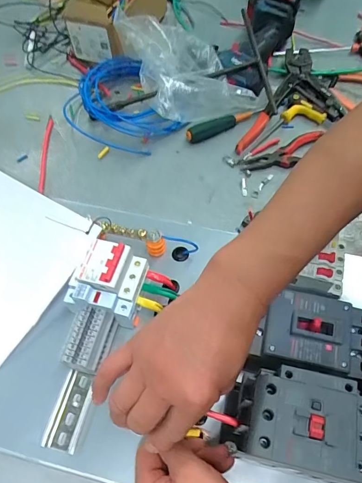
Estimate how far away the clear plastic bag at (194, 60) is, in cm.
61.6
